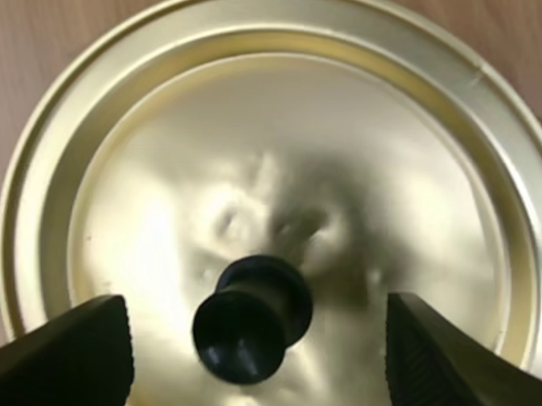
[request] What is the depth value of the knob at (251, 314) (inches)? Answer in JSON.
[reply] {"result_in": 4.9}
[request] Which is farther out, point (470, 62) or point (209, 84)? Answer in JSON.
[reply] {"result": "point (209, 84)"}
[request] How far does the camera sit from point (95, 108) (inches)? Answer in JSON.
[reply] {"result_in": 6.3}
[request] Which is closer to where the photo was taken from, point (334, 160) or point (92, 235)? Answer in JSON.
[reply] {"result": "point (334, 160)"}
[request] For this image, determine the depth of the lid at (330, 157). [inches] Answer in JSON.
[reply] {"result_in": 5.9}
